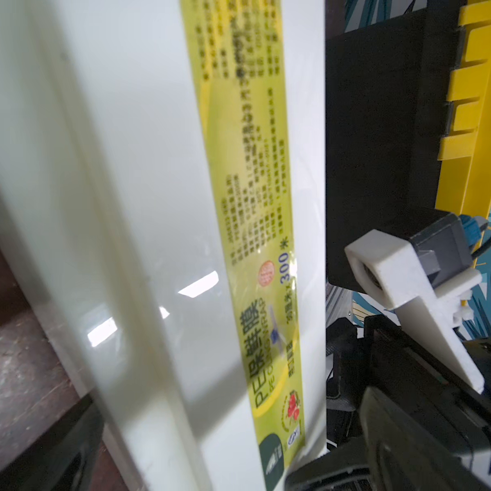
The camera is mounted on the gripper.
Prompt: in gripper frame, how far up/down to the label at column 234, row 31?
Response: Up 3.9 inches.

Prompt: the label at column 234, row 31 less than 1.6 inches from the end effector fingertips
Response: No.

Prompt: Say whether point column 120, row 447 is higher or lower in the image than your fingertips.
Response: Lower.

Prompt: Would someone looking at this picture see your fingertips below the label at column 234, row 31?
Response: Yes.

